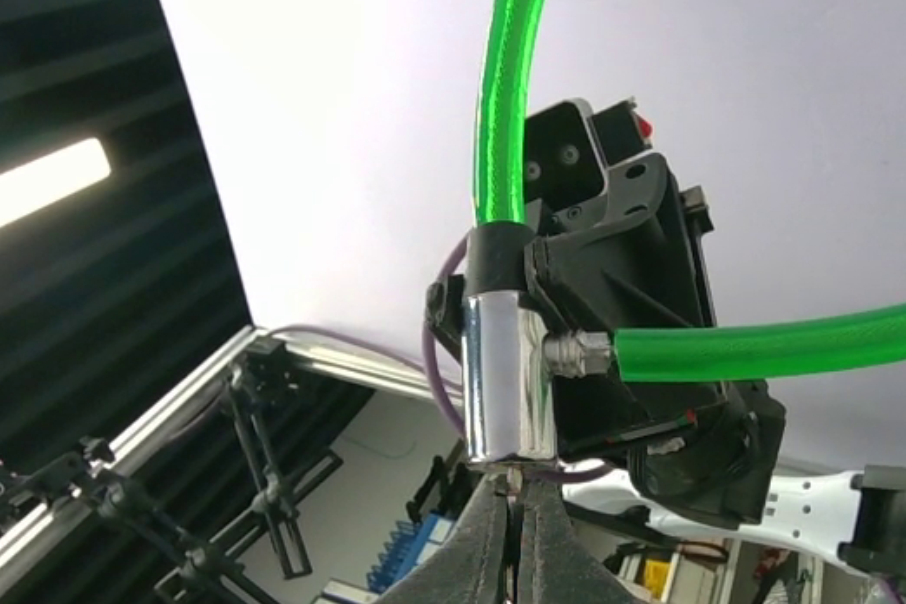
**To pick up the silver cylinder at (507, 382), how wide is it across?
1. 0.3 inches
2. 0.8 inches**
2

**Give the depth of the silver cylinder at (507, 382) relative to the camera.
1. 5.7 inches
2. 3.2 inches**
1

